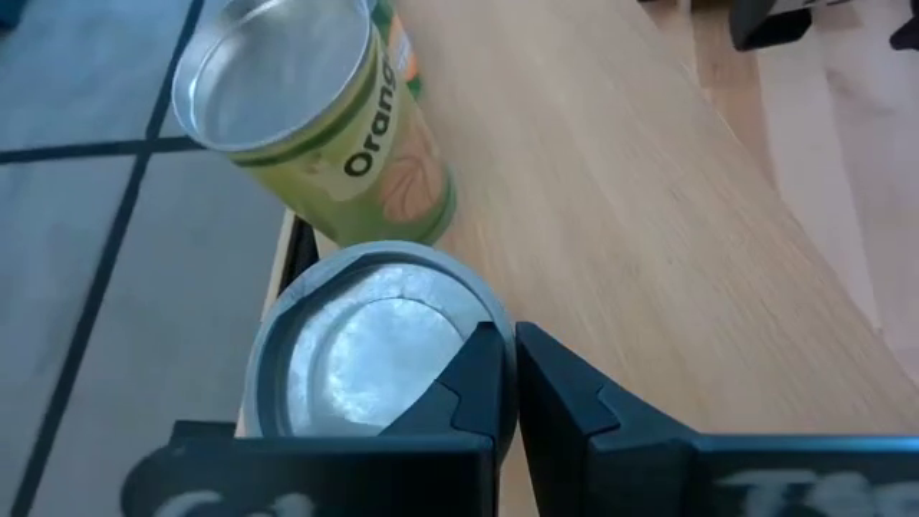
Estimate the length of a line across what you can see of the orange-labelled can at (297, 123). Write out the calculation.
True size ≈ 8.1 cm
Edges: (181, 123), (425, 123)
Size in pixels = 425 - 181 = 244 px
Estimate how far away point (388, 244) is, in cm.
11.7
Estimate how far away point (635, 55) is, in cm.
22.3
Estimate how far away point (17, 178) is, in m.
1.947
